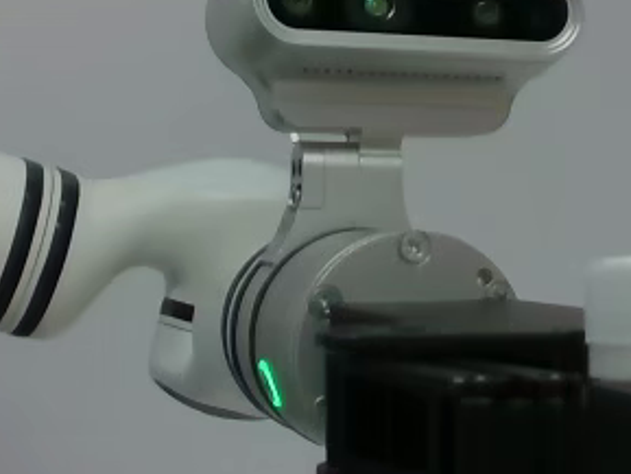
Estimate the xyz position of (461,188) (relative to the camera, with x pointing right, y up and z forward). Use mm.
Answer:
(90, 30, 808)

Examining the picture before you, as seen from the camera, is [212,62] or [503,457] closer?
[503,457]

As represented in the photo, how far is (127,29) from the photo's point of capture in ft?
2.542

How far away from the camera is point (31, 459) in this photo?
80.7 centimetres

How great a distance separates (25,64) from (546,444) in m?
0.577

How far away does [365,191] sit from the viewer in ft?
1.334

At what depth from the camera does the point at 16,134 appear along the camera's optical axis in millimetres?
780

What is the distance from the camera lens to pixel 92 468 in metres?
0.811

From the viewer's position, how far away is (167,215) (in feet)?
1.575

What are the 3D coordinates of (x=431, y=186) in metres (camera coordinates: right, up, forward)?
(0.071, 0.031, 0.807)

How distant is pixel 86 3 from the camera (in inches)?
30.35

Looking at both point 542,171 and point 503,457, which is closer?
point 503,457

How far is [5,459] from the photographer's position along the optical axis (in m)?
0.805

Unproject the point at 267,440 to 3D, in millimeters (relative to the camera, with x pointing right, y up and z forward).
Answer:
(-30, -126, 822)

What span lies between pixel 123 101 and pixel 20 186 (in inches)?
12.46

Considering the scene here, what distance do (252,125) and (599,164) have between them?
0.705ft

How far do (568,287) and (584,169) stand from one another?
0.245ft

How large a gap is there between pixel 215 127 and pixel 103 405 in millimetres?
181

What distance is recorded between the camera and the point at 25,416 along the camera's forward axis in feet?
2.639

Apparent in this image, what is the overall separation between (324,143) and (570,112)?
43.1 centimetres
